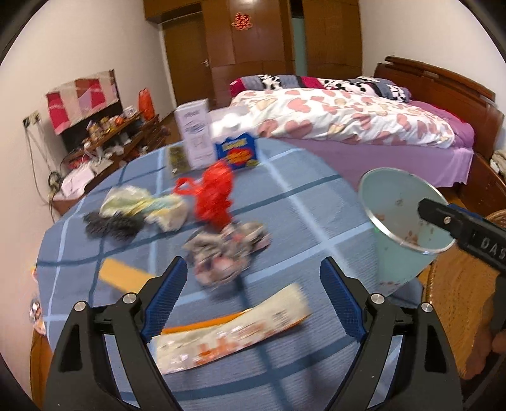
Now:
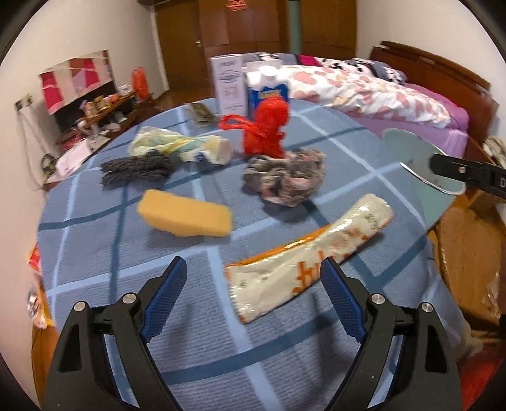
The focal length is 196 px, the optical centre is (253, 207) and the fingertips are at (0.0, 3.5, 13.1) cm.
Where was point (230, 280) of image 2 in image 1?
[156, 343]
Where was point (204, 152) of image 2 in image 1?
[159, 218]
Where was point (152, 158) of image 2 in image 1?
[118, 220]
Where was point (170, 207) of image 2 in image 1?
[122, 277]
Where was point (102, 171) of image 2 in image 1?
[85, 221]
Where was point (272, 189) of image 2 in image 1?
[204, 266]
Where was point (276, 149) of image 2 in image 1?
[222, 217]
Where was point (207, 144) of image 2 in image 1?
[161, 210]
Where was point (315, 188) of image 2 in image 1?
[243, 269]
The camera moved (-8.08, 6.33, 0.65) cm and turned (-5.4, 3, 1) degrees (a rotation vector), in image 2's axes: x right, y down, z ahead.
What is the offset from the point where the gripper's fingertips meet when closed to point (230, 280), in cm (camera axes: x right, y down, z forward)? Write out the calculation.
Same point in image 1: (156, 343)
Lens distortion: too large to triangulate
Estimated depth: about 14.0 cm
Right of the camera: about -1.7 cm
Down from the camera: about 5.5 cm
From the fingertips = (right, down, depth) - fingertips = (-1.7, 5.5, 14.0) - (0.0, 3.5, 13.1) = (-1.7, 2.0, 0.9) cm
Between the fingers? no
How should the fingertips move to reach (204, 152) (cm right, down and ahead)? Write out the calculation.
Same point in image 1: (159, 218)
Lens distortion: too large to triangulate
Estimated depth: about 22.7 cm
Right of the camera: about -5.9 cm
Down from the camera: about -6.7 cm
From the fingertips = (right, down, depth) - fingertips = (-5.9, -6.7, 22.7) - (0.0, 3.5, 13.1) = (-5.9, -10.2, 9.6) cm
Between the fingers? no
